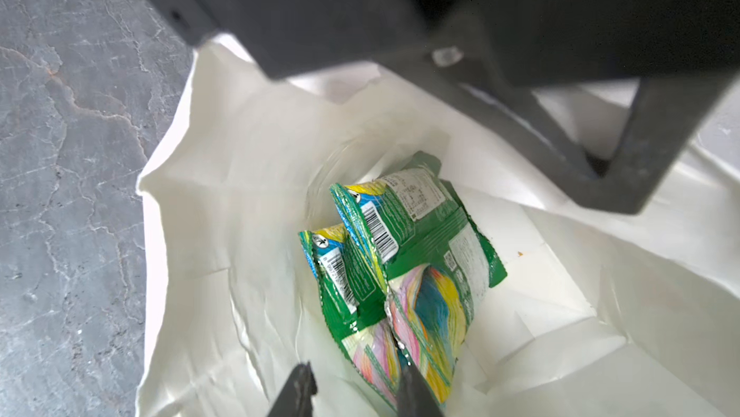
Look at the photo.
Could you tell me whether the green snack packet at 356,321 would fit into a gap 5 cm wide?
yes
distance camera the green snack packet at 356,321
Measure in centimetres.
20.5
